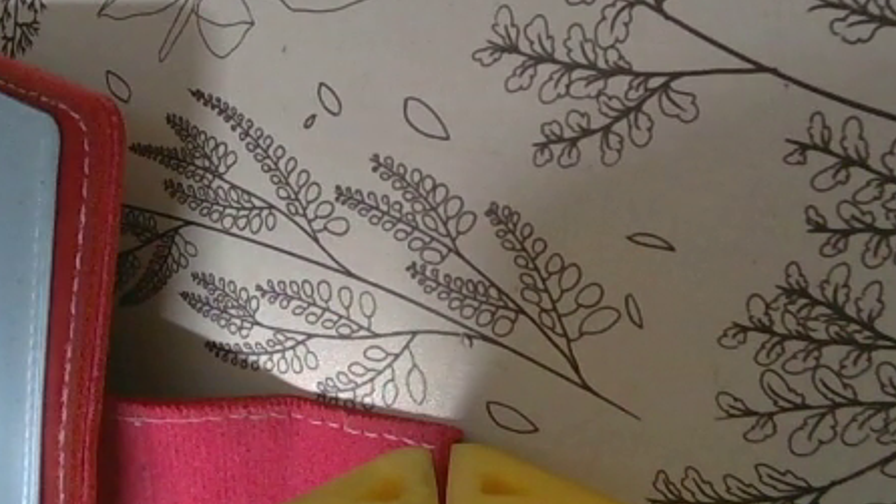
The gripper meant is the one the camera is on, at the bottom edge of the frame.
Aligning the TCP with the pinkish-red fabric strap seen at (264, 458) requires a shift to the left.
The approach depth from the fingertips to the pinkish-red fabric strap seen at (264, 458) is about 11 millimeters.
